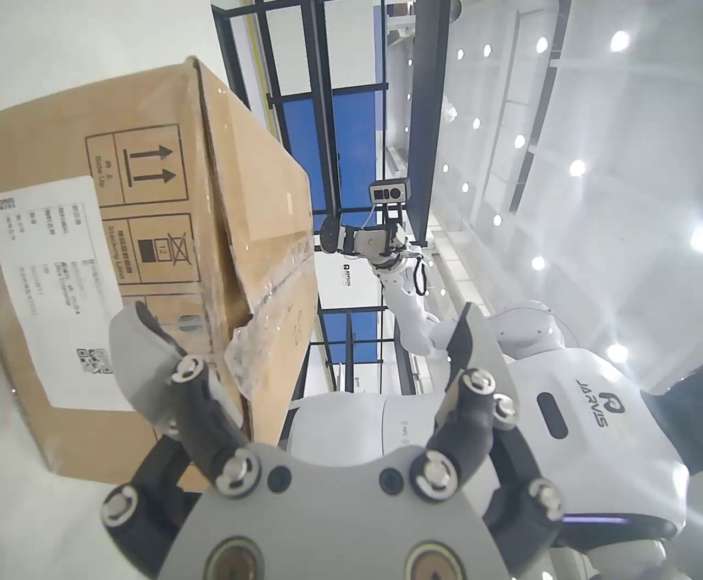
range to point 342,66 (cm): 224
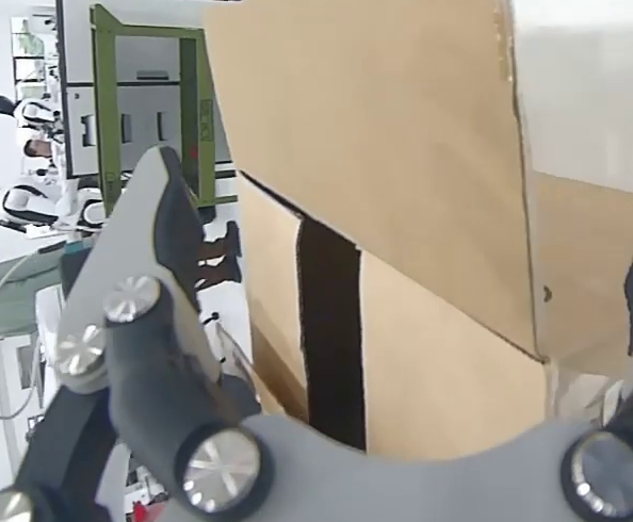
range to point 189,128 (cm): 203
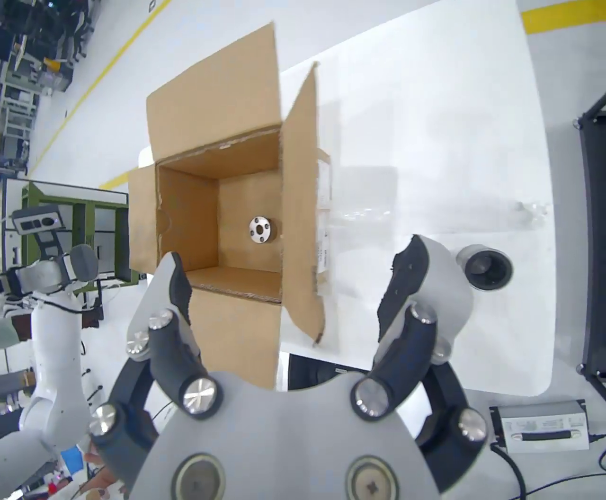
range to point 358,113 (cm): 39
